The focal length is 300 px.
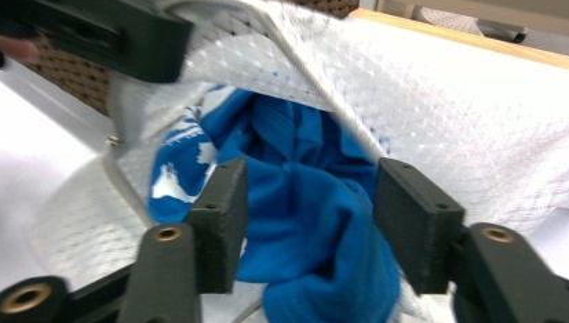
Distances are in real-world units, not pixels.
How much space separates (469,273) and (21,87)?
1.292 feet

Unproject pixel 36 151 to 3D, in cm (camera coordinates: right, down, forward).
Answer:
(-19.5, -0.8, 23.5)

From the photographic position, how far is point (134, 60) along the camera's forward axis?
0.09 metres

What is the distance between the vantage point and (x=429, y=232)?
7.0cm

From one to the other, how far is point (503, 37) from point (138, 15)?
6.653 ft

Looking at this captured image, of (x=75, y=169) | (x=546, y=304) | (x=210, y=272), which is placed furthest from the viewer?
(x=75, y=169)

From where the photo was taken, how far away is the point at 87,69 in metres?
0.22

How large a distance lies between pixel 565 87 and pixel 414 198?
33.9 cm

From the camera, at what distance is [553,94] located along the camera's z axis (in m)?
0.28

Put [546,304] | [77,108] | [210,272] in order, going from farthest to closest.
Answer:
[77,108] → [210,272] → [546,304]

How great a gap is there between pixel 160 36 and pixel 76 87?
230 mm

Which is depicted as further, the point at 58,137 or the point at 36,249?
the point at 58,137

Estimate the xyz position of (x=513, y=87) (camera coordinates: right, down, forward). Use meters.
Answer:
(0.229, -0.074, 0.295)

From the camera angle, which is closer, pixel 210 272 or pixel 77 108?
pixel 210 272

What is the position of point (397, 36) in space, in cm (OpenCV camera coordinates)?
(14.5, -16.0, 38.0)

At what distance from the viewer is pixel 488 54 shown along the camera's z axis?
1.128 feet

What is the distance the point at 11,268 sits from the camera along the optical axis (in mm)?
169

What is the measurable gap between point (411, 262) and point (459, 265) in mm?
12

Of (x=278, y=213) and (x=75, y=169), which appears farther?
(x=75, y=169)

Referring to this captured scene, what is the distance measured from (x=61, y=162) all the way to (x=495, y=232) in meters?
0.27

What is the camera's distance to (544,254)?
17.3 centimetres

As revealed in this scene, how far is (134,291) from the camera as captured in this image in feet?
0.17

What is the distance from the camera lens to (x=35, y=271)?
166 mm
